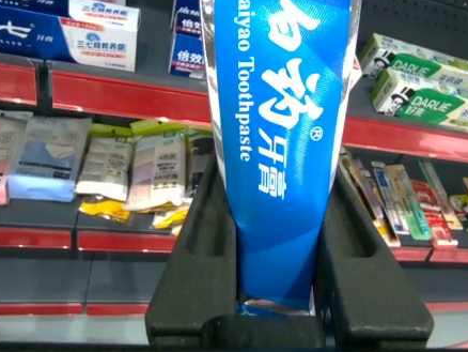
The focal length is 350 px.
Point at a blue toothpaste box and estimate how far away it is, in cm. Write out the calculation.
Position in the image: (187, 65)
Opposite edges: (186, 76), (191, 15)
Size in pixels = sqrt((191 - 186)^2 + (76 - 15)^2) = 61 px
True size ≈ 6.6 cm
Distance from the camera = focal length * true size / size in pixels = 350 * 6.6 / 61 = 37.9 cm
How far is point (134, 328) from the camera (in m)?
1.071
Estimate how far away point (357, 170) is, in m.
0.962
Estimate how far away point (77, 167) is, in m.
0.728
